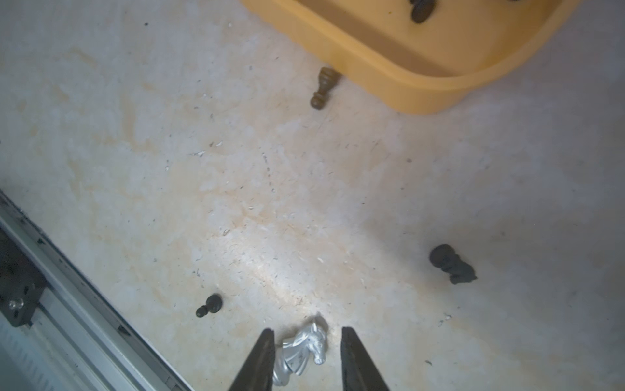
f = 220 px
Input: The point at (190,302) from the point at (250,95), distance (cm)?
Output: ~19.5 centimeters
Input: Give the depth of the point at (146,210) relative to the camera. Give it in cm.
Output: ~23.0 centimeters
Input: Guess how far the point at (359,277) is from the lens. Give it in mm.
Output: ~179 millimeters
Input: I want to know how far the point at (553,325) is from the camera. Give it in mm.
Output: ~149 millimeters
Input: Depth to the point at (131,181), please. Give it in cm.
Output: ~23.4 centimeters
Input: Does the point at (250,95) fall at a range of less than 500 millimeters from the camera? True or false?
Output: true
